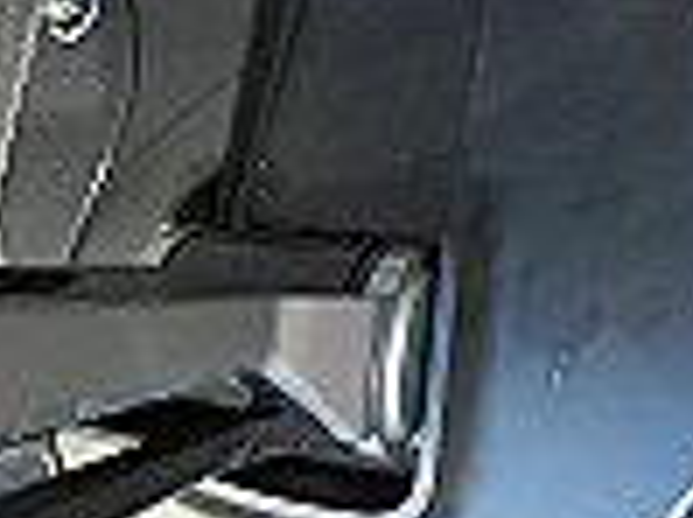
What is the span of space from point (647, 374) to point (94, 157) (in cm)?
47.2

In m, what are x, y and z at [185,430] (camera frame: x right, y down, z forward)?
(-0.065, 0.071, 0.259)

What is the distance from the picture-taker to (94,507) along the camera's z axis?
193 mm

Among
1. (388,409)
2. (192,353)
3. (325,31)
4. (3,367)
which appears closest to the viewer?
(3,367)

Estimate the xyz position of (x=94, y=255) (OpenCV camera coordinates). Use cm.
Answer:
(-21.0, -0.3, 53.5)

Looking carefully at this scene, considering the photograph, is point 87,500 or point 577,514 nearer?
point 87,500

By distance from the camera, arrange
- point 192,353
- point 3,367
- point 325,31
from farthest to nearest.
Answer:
point 325,31 > point 192,353 > point 3,367

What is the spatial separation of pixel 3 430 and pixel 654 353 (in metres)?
0.345

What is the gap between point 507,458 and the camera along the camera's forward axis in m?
0.386

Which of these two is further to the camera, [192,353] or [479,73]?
[479,73]

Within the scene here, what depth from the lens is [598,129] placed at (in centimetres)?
39.7

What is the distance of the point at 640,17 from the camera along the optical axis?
39.5 cm

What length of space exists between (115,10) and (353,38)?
21.6cm

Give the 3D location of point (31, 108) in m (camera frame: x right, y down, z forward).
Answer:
(-0.285, -0.137, 0.584)

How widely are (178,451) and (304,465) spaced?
25.0cm

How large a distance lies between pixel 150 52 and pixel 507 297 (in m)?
0.372

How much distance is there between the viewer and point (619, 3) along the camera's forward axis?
1.318 ft

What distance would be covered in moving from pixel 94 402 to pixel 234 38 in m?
0.401

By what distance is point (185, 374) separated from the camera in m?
0.219

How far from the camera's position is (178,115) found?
524 millimetres

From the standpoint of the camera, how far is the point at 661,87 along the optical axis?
1.259 ft

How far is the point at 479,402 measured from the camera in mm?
397

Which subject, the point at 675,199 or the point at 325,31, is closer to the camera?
the point at 675,199
